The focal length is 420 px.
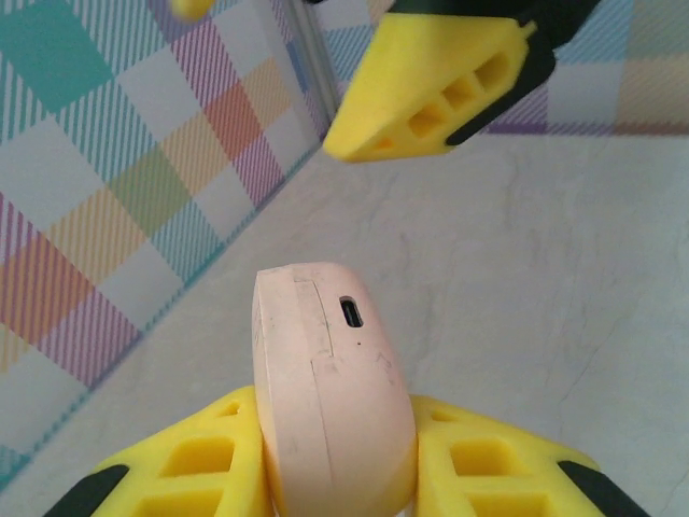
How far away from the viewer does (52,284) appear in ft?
1.52

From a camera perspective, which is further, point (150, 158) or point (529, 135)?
point (529, 135)

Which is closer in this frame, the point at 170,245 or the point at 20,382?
the point at 20,382

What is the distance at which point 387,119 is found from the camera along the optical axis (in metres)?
0.12

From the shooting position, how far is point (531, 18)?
113 mm

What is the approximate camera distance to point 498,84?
0.12m

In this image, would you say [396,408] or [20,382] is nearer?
[396,408]

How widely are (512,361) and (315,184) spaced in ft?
1.38

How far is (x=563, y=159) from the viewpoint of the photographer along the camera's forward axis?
0.55m

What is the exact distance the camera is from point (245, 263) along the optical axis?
0.58 m

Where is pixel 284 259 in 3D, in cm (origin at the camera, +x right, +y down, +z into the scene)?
(-7.2, -0.1, 56.5)

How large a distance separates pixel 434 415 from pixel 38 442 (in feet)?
1.83

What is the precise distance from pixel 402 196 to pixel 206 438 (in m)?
0.55

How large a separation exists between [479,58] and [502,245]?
15.12 inches

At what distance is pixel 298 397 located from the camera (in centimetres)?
6.6

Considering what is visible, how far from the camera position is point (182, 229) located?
592mm

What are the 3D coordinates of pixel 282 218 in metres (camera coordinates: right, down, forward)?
(-0.084, -0.063, 0.639)
